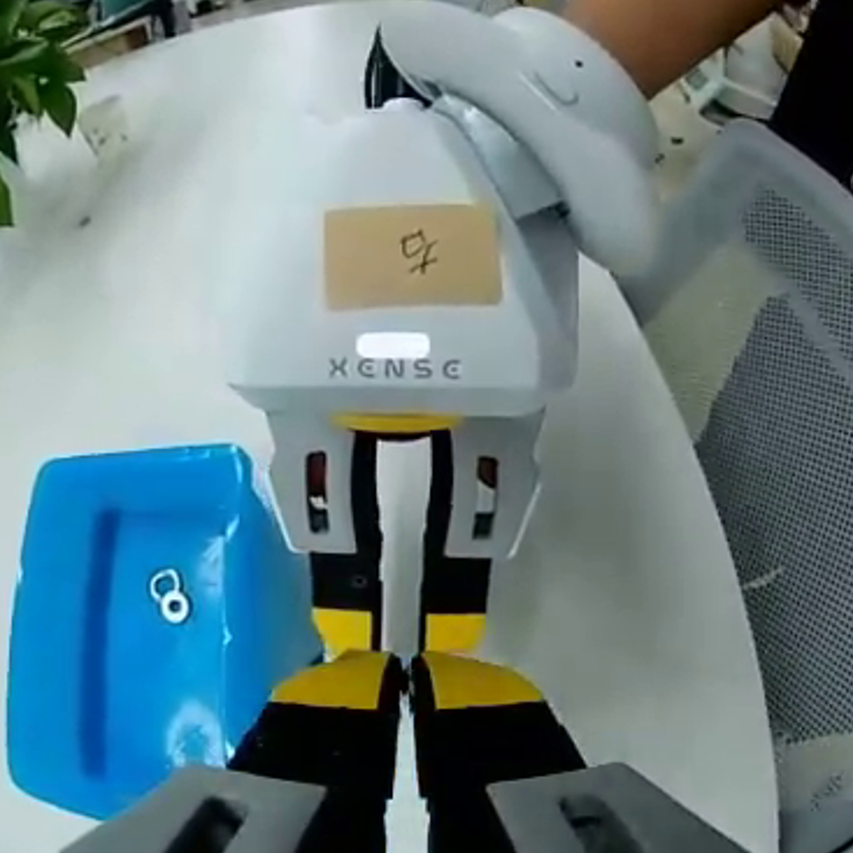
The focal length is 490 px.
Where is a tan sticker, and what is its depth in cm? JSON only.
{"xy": [389, 254], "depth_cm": 6.8}
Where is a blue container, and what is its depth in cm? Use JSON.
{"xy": [131, 684], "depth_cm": 19.5}
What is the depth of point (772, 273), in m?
0.242
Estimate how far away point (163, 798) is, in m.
0.046
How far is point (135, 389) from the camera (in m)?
0.293
